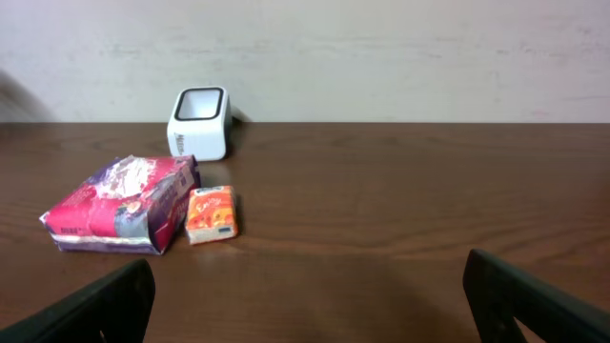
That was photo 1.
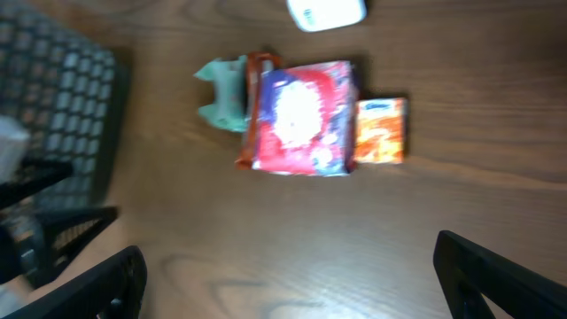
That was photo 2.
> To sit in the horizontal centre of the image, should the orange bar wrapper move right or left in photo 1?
Right.
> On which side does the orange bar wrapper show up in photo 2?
Right.
